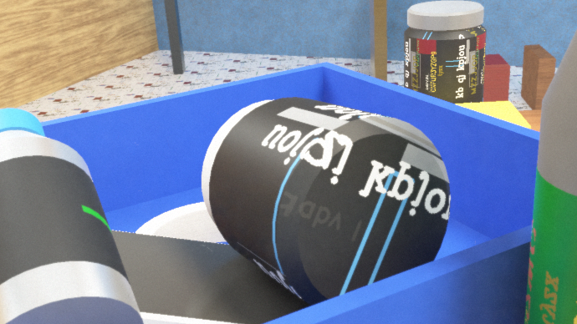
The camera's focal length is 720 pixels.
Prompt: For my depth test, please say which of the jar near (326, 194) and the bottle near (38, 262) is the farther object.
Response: the jar

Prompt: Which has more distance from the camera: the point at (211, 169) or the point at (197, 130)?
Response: the point at (197, 130)

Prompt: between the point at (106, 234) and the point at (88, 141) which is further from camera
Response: the point at (88, 141)

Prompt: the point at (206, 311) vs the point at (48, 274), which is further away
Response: the point at (206, 311)

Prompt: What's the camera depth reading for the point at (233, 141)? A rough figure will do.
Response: about 32 cm

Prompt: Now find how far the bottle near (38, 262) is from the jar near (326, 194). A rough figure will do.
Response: about 11 cm

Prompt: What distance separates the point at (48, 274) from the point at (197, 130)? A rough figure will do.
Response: about 31 cm

